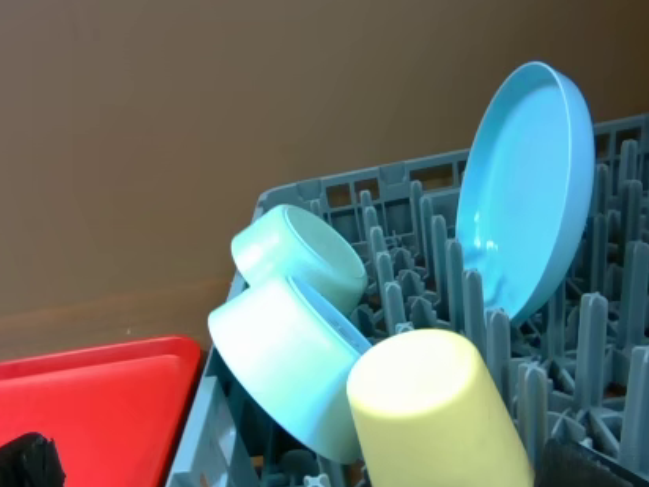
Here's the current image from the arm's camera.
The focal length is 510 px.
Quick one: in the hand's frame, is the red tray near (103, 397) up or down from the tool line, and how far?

21.9 centimetres down.

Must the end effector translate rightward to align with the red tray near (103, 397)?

No.

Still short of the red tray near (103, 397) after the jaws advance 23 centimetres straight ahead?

Yes.

